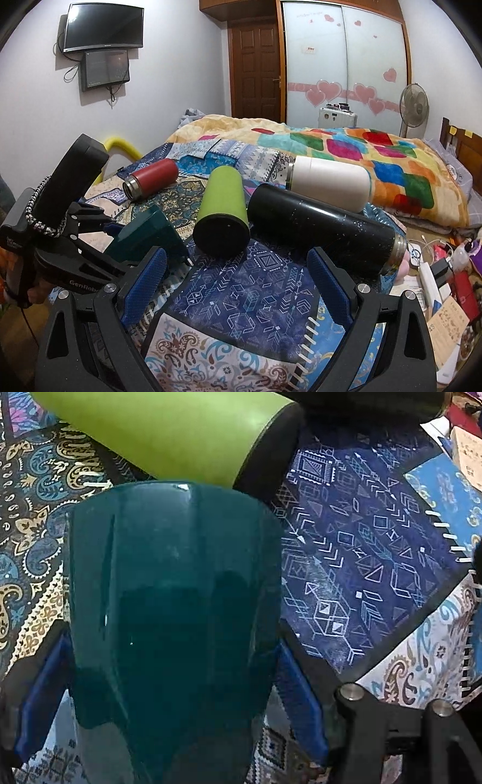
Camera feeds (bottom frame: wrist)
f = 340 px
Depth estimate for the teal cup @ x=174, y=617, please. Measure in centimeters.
~7.8 cm

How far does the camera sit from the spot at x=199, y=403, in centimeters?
~11.7 cm

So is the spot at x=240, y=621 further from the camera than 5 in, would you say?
no

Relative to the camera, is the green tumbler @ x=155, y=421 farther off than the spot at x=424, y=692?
no

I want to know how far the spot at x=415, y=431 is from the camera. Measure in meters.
~0.239 m

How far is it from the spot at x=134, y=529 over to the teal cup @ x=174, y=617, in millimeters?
~23 mm

